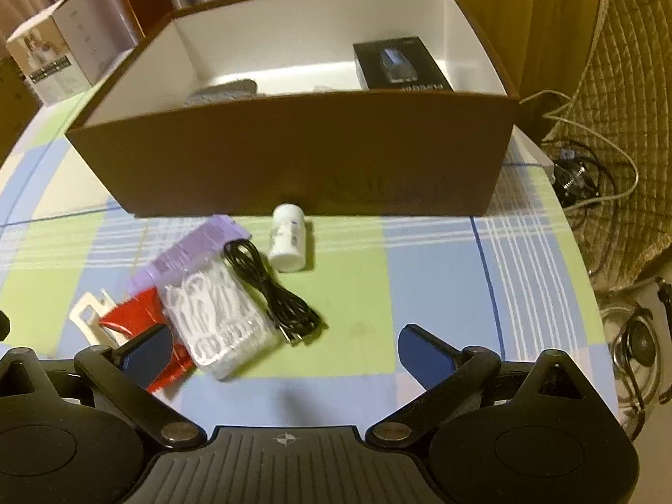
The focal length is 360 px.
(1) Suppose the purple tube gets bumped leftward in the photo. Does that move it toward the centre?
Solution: No.
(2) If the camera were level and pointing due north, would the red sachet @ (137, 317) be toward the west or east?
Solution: West.
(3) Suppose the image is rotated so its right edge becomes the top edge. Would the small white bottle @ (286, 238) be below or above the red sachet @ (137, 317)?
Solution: Above.
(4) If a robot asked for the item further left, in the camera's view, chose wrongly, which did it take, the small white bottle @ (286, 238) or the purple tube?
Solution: The small white bottle.
